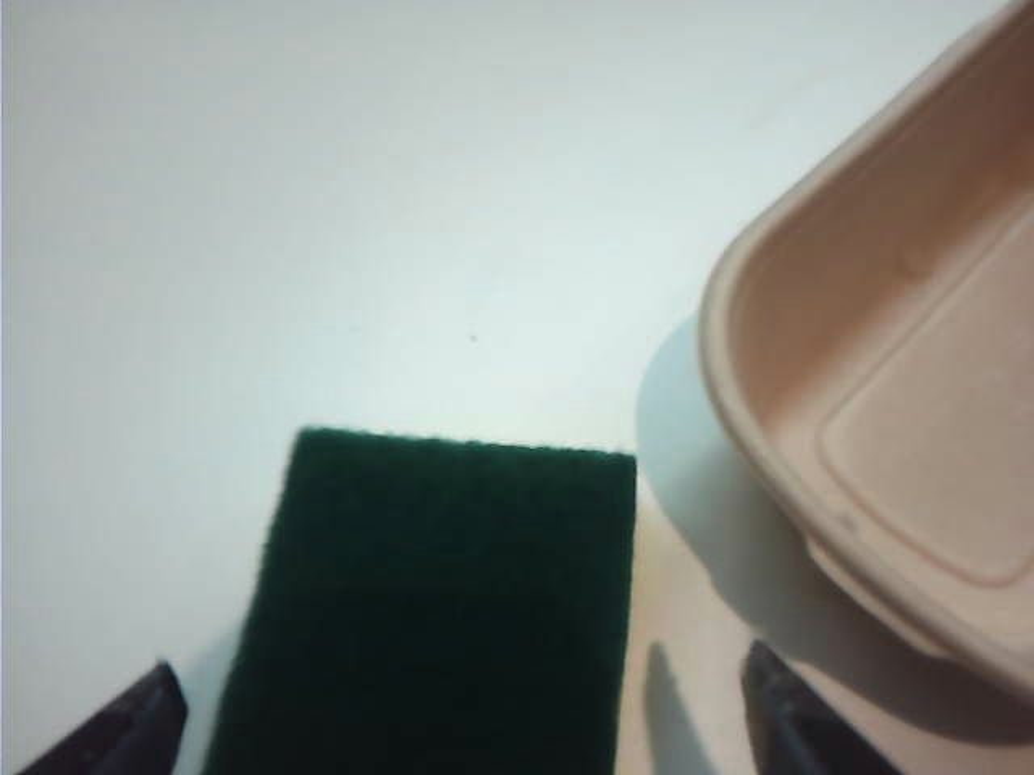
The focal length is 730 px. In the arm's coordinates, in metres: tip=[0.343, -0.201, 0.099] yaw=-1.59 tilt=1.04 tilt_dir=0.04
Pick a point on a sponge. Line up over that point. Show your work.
Sponge: pixel (437, 628)
Going straight down, the gripper lands at: (493, 716)
Gap right in the image ≈ -0.011 m
Gap up in the image ≈ 0.014 m
Image right, in the arm's axes = (cos(yaw), sin(yaw)) = (cos(-1.59), sin(-1.59)) = (-0.019, -1.000)
Image up, in the arm's axes = (-sin(yaw), cos(yaw)) = (1.000, -0.019)
Move = gap right * image right + gap up * image up = -0.011 * (-0.019, -1.000) + 0.014 * (1.000, -0.019) = (0.014, 0.011) m
Target = tip + move = (0.343, -0.201) + (0.014, 0.011) = (0.357, -0.190) m
Distance to move = sqrt(0.014^2 + 0.011^2) = 0.018 m
Lined up before the move (within 0.02 m)? 0.018 < 0.02, so yes
